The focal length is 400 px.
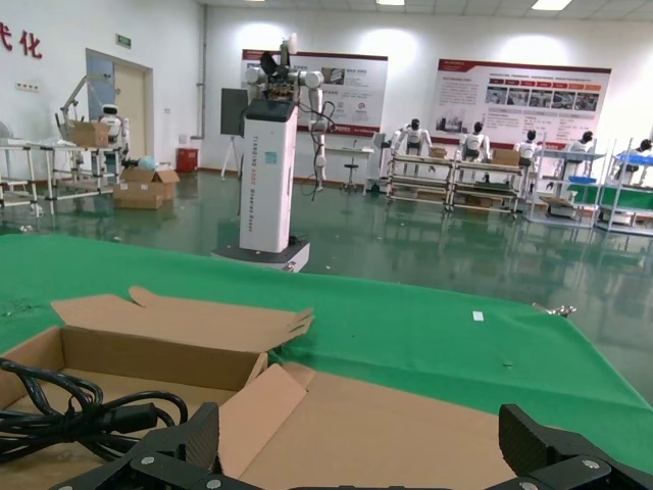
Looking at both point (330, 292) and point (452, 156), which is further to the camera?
point (452, 156)

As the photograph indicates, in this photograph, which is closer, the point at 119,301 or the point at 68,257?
the point at 119,301

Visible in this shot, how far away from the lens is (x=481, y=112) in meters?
6.071

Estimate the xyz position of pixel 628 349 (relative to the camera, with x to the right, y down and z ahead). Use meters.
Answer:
(1.762, 0.602, 2.325)

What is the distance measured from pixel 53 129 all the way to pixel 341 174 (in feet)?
13.198

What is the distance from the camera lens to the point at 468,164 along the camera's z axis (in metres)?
5.574

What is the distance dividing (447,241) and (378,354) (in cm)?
395.6

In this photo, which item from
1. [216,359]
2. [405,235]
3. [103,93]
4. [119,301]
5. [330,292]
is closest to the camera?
[216,359]

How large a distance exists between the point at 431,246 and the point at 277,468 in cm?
388.2

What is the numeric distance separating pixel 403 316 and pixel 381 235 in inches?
145.17

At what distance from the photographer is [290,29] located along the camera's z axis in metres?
6.368

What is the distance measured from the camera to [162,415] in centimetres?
36.1

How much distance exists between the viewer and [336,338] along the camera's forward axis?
586 millimetres

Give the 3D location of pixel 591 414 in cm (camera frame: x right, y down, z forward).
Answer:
(30.4, 19.4, 45.7)

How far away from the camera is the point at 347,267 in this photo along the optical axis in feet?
10.815

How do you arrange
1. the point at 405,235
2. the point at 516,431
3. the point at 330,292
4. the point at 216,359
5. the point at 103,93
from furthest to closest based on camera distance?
the point at 103,93 → the point at 405,235 → the point at 330,292 → the point at 216,359 → the point at 516,431

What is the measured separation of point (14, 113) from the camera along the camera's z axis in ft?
14.942

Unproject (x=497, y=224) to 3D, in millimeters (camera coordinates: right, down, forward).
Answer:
(2198, -304, 5194)

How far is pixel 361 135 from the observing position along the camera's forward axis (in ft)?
21.176

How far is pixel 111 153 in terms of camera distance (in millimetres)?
5063

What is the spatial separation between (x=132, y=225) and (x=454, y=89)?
16.202 feet

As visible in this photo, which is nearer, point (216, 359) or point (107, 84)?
point (216, 359)

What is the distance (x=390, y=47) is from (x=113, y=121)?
4.107 m
